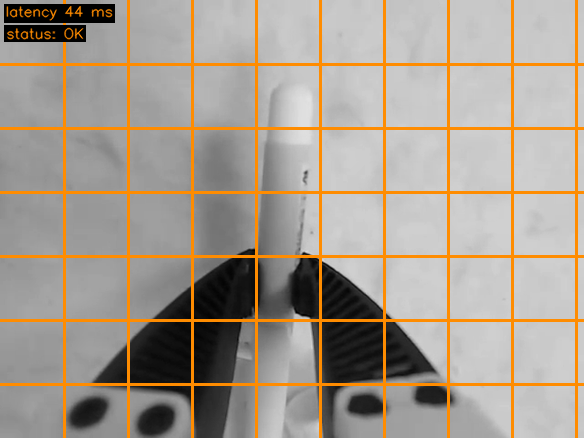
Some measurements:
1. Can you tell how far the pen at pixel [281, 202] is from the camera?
Somewhere near 12.3 cm.
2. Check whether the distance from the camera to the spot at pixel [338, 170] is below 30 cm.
Yes
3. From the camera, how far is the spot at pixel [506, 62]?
15.9 cm, roughly.
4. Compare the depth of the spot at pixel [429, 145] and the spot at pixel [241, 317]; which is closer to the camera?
Pretty sure it's the spot at pixel [241, 317].
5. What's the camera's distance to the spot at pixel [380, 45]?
Around 15.3 cm.
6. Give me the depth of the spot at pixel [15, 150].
It's about 13.8 cm away.
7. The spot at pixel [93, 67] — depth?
Estimated at 14.1 cm.
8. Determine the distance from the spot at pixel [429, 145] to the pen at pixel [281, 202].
Roughly 6.7 cm in a straight line.
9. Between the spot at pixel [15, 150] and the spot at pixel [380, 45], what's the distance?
Estimated: 13.3 cm.
